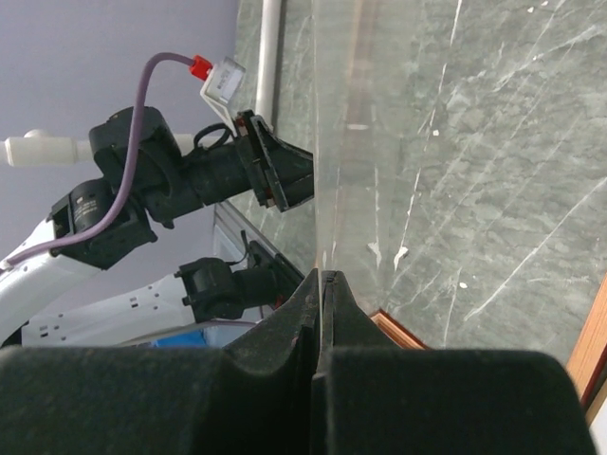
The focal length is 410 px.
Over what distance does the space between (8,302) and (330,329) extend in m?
0.469

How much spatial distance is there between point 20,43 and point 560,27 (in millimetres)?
723

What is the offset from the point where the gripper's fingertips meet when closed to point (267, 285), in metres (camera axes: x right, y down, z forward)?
(-0.062, 0.072, 0.495)

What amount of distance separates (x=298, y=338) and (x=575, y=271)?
272 millimetres

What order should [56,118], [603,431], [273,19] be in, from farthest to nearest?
1. [56,118]
2. [273,19]
3. [603,431]

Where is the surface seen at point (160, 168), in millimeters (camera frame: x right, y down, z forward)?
(-130, -55, 393)

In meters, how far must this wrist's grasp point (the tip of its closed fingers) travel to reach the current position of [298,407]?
0.091

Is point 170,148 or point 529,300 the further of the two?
point 170,148

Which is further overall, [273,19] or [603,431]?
[273,19]

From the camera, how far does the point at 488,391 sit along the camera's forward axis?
3.0cm

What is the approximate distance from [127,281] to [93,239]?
1.641ft

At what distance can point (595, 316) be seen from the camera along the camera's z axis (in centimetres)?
26.0

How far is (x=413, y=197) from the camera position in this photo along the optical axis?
406 mm

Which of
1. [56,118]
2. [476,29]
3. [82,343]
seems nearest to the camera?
[476,29]

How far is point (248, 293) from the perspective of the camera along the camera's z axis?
629 millimetres

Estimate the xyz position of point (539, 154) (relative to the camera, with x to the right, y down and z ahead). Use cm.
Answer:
(17.5, -5.4, 28.9)

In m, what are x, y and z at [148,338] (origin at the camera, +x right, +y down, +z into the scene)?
(-0.210, 0.152, 0.582)

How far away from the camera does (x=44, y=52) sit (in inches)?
26.22

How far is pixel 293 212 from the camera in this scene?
62.4 cm

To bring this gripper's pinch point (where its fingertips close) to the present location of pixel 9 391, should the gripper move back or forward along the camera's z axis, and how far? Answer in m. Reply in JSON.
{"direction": "back", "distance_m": 0.116}

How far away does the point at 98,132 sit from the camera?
1.266 feet

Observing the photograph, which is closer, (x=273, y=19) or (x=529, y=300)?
(x=529, y=300)

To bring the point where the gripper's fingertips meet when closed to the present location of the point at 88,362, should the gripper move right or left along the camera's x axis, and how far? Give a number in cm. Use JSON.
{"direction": "left", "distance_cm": 2.6}

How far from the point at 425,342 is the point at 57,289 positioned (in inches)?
15.16

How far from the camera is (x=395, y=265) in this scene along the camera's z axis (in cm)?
43.8

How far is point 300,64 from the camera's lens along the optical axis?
57.0cm

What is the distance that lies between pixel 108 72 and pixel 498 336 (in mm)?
710
